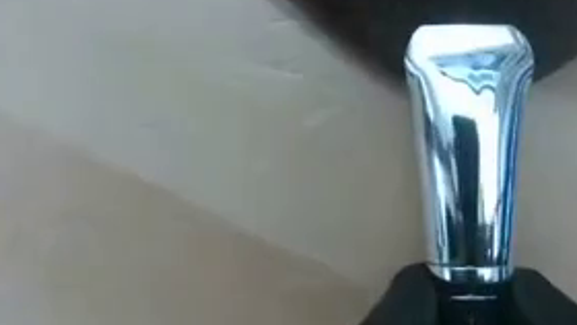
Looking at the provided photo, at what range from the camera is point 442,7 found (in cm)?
9.1

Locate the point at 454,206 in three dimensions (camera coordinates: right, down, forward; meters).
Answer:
(0.022, 0.006, 0.088)

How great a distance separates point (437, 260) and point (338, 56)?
0.034 m

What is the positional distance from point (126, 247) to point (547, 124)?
6.7 centimetres

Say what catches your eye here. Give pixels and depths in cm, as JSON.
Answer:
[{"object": "black handle", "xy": [460, 299], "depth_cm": 8.8}, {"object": "silver ferrule", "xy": [466, 157], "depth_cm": 8.7}]

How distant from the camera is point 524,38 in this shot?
89 millimetres

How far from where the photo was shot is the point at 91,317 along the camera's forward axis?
0.107 metres

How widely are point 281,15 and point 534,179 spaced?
0.046m

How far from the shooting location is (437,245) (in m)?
0.090

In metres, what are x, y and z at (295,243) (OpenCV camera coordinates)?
(0.001, 0.012, 0.103)

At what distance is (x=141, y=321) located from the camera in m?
0.106

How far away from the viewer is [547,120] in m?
0.099

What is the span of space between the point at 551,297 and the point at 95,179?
0.068 metres

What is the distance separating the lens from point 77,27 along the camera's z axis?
105 millimetres

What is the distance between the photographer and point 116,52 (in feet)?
0.342
